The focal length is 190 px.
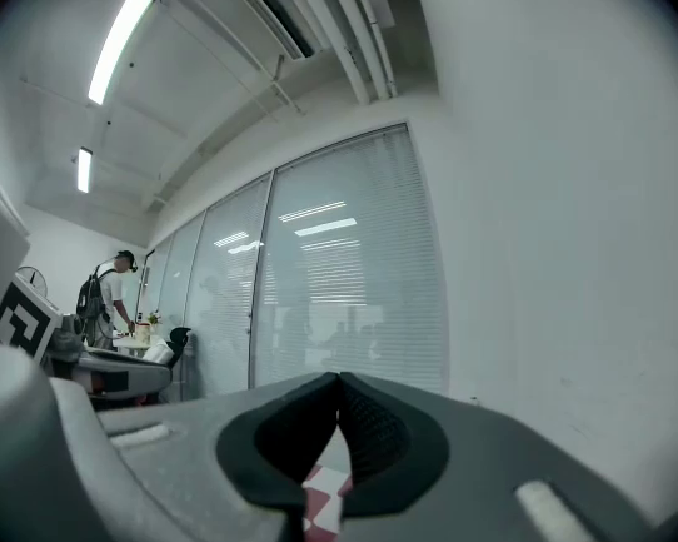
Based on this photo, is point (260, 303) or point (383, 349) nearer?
point (383, 349)

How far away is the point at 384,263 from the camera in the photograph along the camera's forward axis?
86.0 cm

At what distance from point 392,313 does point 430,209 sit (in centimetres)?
51.4

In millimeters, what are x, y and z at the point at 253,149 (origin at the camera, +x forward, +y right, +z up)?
(1779, -927, 1332)

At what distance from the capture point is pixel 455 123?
86.7 cm

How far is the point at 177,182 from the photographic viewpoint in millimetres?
2761

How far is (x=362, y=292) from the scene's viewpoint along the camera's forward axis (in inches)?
34.18

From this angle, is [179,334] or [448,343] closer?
[448,343]

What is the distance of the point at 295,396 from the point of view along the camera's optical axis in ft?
0.242

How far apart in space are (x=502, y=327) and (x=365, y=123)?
57.62 inches

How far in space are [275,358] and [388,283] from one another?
29.09 inches

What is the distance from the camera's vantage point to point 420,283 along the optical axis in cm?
76.5

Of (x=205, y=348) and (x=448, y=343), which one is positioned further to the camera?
(x=205, y=348)

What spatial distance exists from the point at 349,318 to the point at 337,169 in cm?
94.8

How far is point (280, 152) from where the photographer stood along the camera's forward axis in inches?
59.35

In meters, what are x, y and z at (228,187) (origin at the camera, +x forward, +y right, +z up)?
(1.774, -1.174, 0.906)

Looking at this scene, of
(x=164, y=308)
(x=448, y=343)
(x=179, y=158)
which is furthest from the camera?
(x=179, y=158)

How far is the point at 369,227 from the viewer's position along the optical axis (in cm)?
94.9

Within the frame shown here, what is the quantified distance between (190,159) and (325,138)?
8.767 feet

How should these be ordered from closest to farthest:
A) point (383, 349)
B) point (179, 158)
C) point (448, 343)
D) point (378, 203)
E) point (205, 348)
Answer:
1. point (448, 343)
2. point (383, 349)
3. point (378, 203)
4. point (205, 348)
5. point (179, 158)

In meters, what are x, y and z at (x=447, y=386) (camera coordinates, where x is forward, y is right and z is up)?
(0.592, 0.416, -0.436)

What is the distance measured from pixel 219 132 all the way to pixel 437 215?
299.3 centimetres

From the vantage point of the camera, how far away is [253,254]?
1286 millimetres
